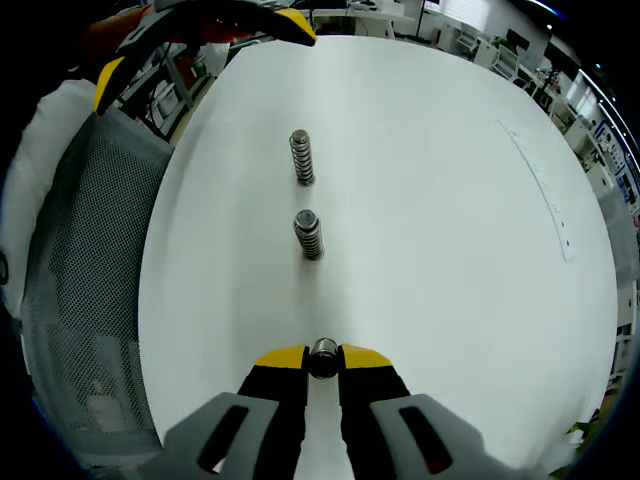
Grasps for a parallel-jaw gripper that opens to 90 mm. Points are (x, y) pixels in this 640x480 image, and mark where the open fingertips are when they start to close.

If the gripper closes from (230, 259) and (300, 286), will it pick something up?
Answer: No

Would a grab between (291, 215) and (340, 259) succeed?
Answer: Yes

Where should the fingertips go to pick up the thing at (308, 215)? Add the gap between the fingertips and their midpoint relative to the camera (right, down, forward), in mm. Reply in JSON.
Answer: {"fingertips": [[284, 247], [337, 233]], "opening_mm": 37, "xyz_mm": [-9, -5, 141]}

